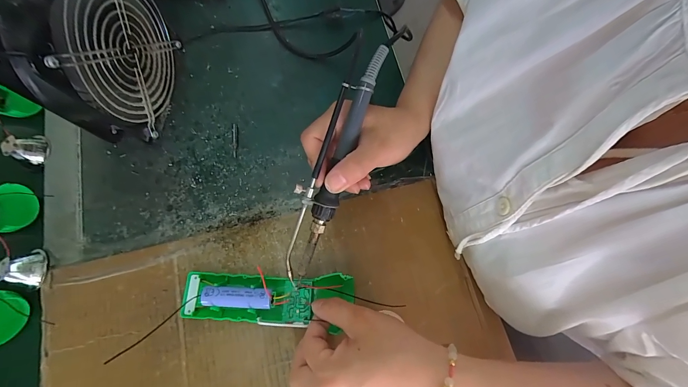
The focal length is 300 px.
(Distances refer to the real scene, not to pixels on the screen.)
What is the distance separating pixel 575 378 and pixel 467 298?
0.324 ft

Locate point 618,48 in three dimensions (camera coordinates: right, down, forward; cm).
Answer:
(13.9, -7.4, 15.4)

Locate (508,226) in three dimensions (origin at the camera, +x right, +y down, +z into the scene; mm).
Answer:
(118, 24, 216)

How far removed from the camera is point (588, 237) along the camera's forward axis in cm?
17.7

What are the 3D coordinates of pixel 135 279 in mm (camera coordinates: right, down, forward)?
(-207, 85, 298)

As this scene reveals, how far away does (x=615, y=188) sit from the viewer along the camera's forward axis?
15.6 cm

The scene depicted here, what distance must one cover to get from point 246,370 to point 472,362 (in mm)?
202

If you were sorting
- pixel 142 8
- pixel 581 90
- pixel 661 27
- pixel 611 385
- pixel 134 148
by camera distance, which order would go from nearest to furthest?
pixel 661 27
pixel 581 90
pixel 611 385
pixel 142 8
pixel 134 148

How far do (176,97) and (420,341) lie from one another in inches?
14.12

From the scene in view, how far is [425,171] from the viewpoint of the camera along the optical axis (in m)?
0.339

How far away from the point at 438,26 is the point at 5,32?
0.354 metres

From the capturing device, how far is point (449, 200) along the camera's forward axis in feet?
0.902

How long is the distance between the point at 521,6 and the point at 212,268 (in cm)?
32.9

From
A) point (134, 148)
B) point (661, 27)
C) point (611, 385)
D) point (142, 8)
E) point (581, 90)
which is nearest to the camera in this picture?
point (661, 27)

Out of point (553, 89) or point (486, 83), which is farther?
point (486, 83)

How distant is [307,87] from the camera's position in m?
0.372

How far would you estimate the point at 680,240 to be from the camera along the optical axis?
14.5 centimetres

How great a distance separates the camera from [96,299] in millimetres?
290

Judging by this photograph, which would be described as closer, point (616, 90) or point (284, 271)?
point (616, 90)

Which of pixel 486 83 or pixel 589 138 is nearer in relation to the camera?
pixel 589 138

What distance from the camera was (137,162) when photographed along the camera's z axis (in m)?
0.331

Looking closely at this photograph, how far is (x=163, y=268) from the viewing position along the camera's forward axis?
0.301m

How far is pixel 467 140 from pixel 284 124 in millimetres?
206
